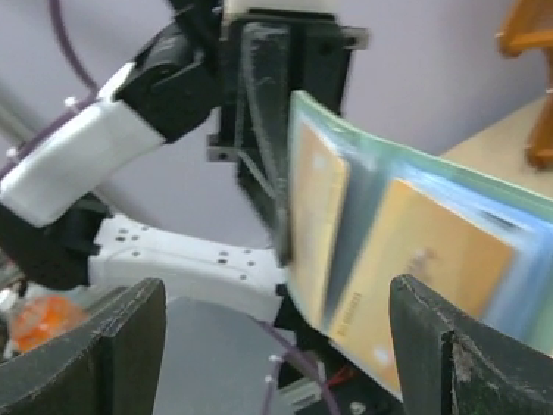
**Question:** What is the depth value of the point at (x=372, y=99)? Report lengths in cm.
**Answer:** ~81 centimeters.

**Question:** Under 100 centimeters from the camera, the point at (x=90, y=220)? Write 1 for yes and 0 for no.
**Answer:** 1

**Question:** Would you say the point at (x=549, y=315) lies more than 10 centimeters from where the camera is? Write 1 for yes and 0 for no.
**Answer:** 1

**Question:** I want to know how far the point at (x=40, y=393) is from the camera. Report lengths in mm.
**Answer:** ~74 millimeters.

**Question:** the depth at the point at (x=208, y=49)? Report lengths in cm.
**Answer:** ~39 centimeters.

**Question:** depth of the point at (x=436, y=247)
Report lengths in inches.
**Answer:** ~9 inches.

